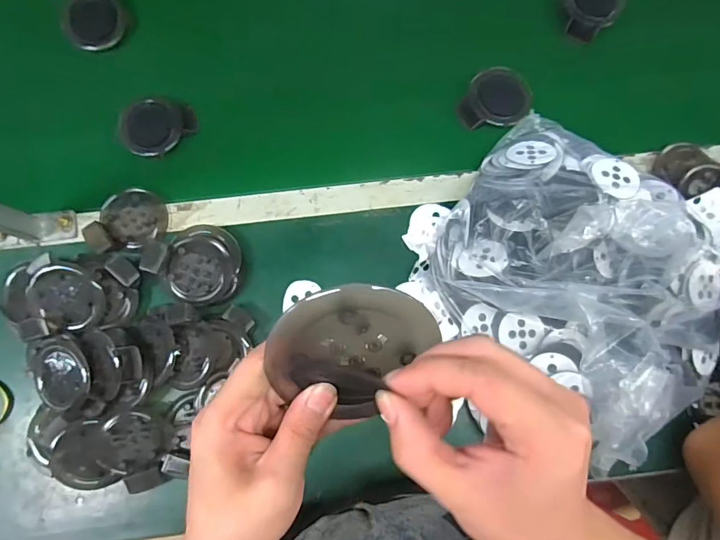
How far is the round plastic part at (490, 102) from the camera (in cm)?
61.4
